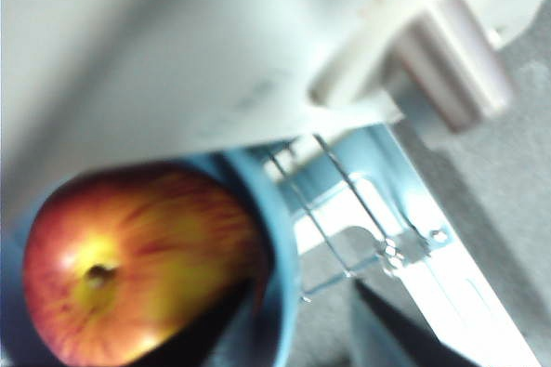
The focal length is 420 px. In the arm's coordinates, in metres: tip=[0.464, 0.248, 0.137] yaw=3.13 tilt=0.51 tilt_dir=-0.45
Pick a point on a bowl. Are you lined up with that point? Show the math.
Bowl: at (279, 266)
Spot straight below the gripper: (304, 288)
Offset right in the image ≈ -0.004 m
Offset up in the image ≈ 0.010 m
Image right, in the arm's axes = (cos(yaw), sin(yaw)) = (cos(3.13), sin(3.13)) = (-1.000, 0.012)
Image up, in the arm's axes = (-sin(yaw), cos(yaw)) = (-0.012, -1.000)
Move = offset right · image right + offset up · image up = -0.004 · (-1.000, 0.012) + 0.010 · (-0.012, -1.000) = (0.004, -0.010) m
Goal = tip + move = (0.464, 0.248) + (0.004, -0.010) = (0.468, 0.238) m
Length of the move = √(0.004² + (-0.010)²) = 0.011 m
Lined up (within 0.02 m)? 0.011 < 0.02, so yes
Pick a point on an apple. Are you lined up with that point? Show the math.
Apple: at (130, 266)
Spot straight below the gripper: (304, 288)
Offset right in the image ≈ -0.034 m
Offset up in the image ≈ 0.013 m
Image right, in the arm's axes = (cos(yaw), sin(yaw)) = (cos(3.13), sin(3.13)) = (-1.000, 0.012)
Image up, in the arm's axes = (-sin(yaw), cos(yaw)) = (-0.012, -1.000)
Move = offset right · image right + offset up · image up = -0.034 · (-1.000, 0.012) + 0.013 · (-0.012, -1.000) = (0.034, -0.013) m
Goal = tip + move = (0.464, 0.248) + (0.034, -0.013) = (0.498, 0.235) m
Length of the move = √(0.034² + (-0.013)²) = 0.036 m
Lined up (within 0.02 m)? 0.036 ≥ 0.02, so no
